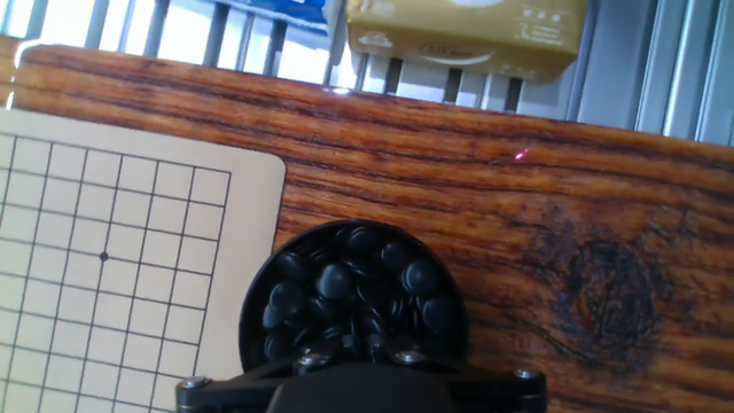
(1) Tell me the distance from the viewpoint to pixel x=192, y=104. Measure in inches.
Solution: Looks like 14.0 inches.
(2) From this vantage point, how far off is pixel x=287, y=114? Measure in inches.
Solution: Close to 13.8 inches.
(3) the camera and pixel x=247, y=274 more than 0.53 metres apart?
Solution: no
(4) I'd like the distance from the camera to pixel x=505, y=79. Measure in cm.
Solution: I'd estimate 34.6 centimetres.
